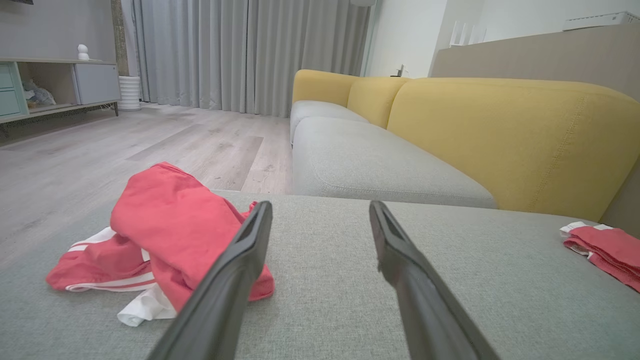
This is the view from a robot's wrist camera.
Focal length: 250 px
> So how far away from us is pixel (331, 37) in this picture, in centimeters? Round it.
327 cm.
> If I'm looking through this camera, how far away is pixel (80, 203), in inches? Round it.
38 in.
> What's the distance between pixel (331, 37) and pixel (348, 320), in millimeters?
3763 mm.
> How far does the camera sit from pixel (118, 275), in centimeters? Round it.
21 cm.
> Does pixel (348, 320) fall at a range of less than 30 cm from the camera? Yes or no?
Yes.
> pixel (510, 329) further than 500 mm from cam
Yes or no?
No.
